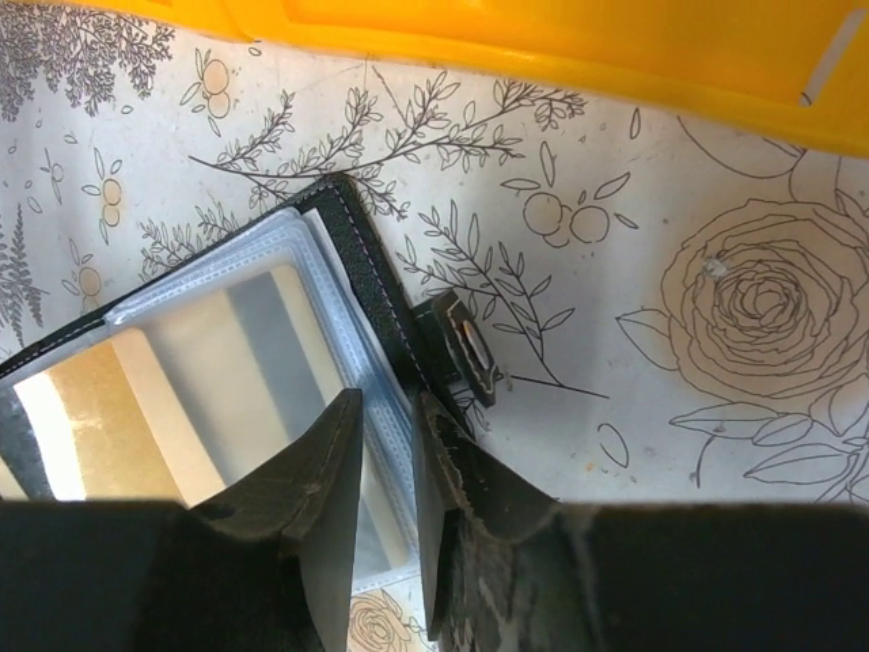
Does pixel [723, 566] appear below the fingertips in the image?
yes
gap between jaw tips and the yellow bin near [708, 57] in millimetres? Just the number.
99
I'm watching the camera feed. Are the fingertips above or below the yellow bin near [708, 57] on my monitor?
below
